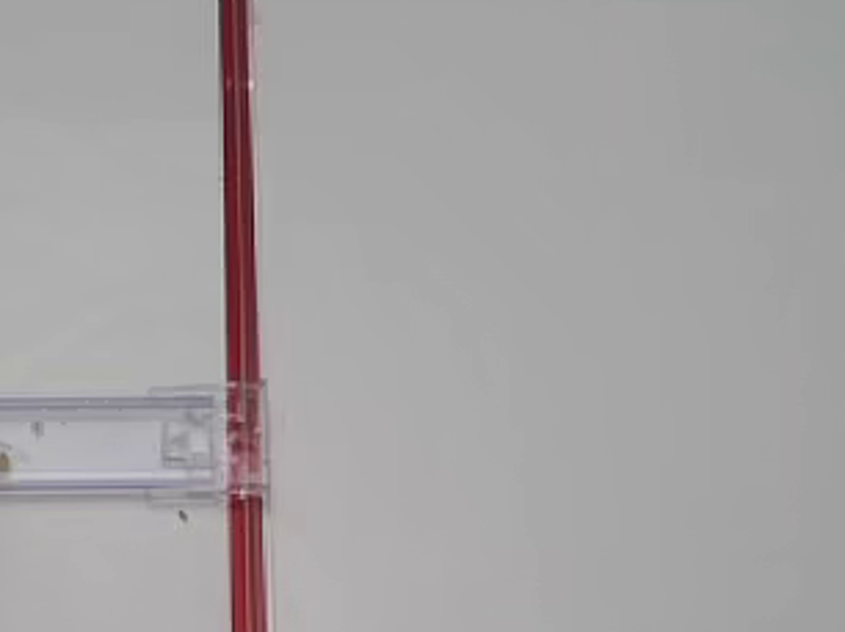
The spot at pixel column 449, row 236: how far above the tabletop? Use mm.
0mm

